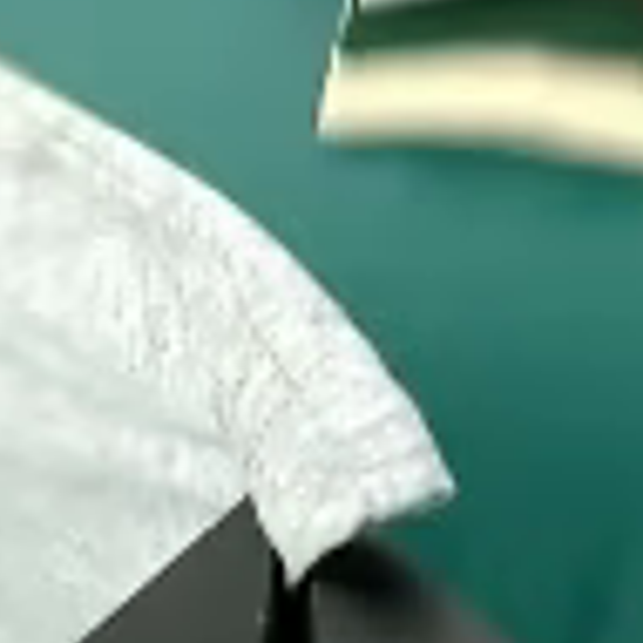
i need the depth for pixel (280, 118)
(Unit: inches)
25.4 inches from the camera.
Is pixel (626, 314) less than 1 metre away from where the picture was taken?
yes
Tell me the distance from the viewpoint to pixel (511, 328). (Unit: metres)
Maybe 0.591 metres.
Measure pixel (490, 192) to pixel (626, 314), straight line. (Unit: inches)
Approximately 2.9 inches.
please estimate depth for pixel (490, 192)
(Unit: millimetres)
Around 616 millimetres.
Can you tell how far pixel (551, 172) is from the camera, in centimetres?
61.5 centimetres.
